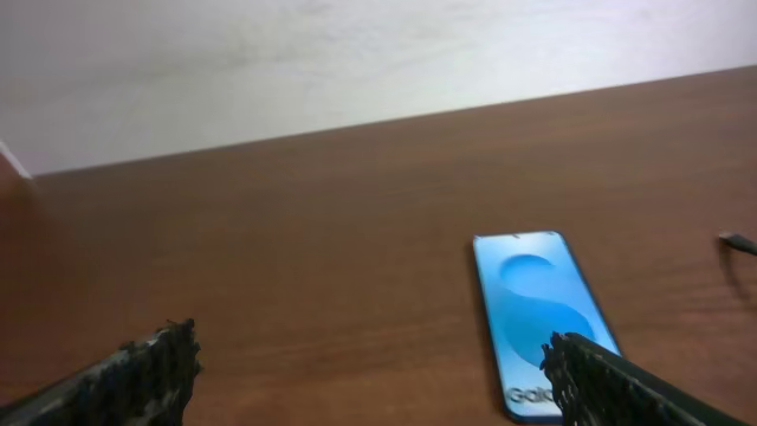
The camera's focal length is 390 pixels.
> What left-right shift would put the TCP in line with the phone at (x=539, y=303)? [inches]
right: 4.6
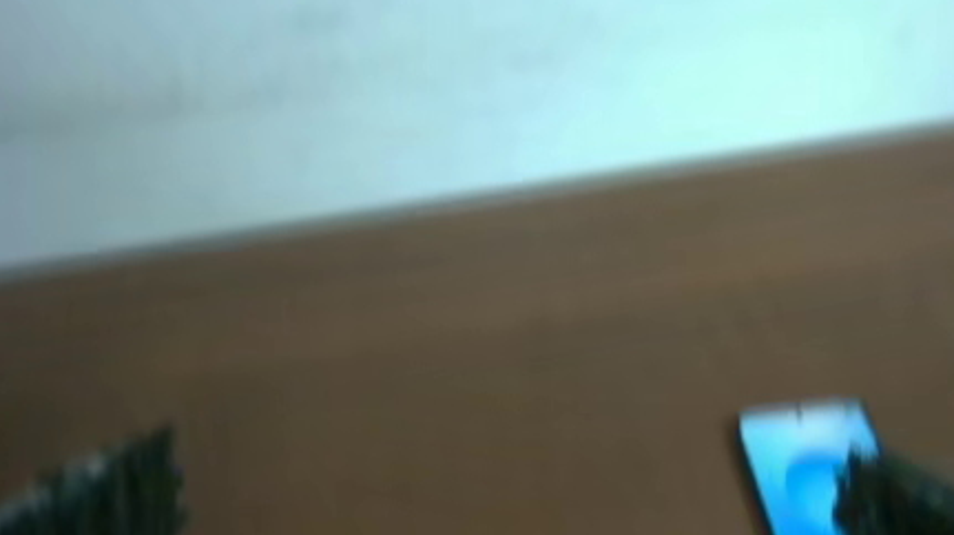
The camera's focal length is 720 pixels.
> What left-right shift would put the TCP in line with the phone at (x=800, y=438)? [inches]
right: 6.0
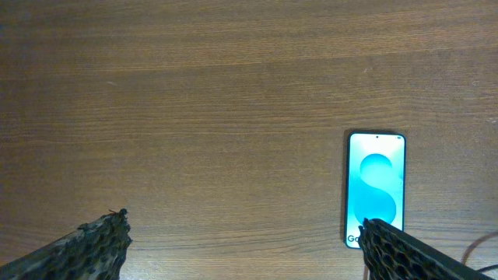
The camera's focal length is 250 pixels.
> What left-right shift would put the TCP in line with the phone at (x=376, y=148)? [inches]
right: 6.8
